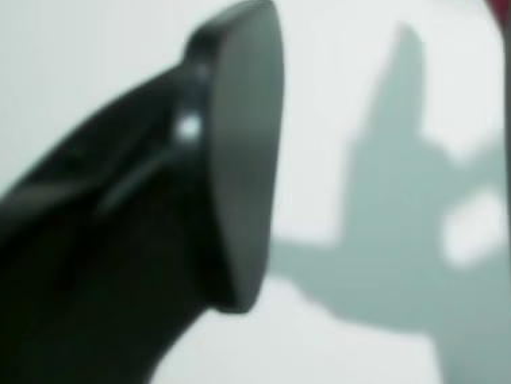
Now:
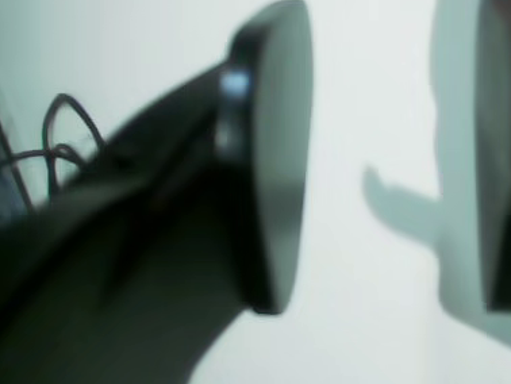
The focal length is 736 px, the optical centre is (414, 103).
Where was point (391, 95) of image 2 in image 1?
[339, 79]
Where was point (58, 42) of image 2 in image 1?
out of view
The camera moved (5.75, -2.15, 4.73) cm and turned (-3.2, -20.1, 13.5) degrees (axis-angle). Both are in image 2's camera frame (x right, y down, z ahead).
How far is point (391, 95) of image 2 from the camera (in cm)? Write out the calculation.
In image 1: (339, 79)
Lens distortion: small
Corrected for the turn = (339, 79) rotated by (3.2, 20.1, -13.5) degrees = (590, 24)
Shift in x = 590 − 391 = 199 px
Pixels from centre = 590 − 414 = 176 px
Depth = (focal length × move right − pixels from centre × move ahead) ÷ shift = (736 × 5.75 − 176 × 4.73) ÷ 199 = (4232 − 832.48) ÷ 199 = 3399.52 ÷ 199 = 17.1 cm
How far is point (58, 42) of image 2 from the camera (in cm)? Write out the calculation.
In image 1: out of view, so can't triangulate
Estimated depth ≈ 37.5 cm
